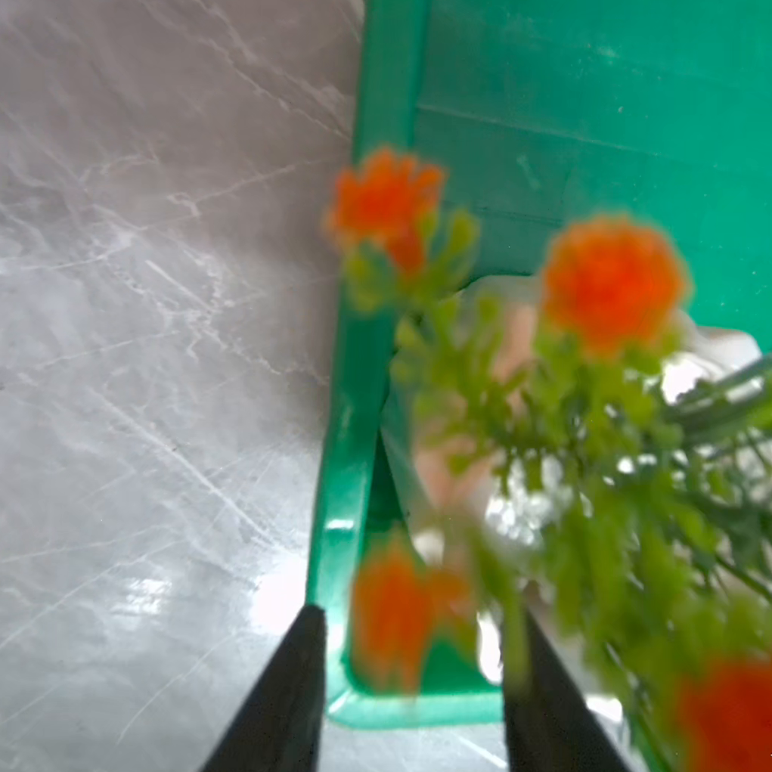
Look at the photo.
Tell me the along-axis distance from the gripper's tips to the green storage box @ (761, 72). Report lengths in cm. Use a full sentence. For the fingertips to be even with the green storage box @ (761, 72), the arm must advance 13.6 cm.
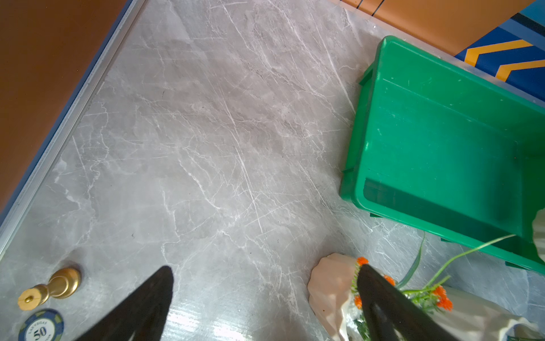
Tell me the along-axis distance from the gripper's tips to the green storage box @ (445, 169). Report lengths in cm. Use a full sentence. For the fingertips to be even with the green storage box @ (445, 169), the arm must advance 23.0 cm.
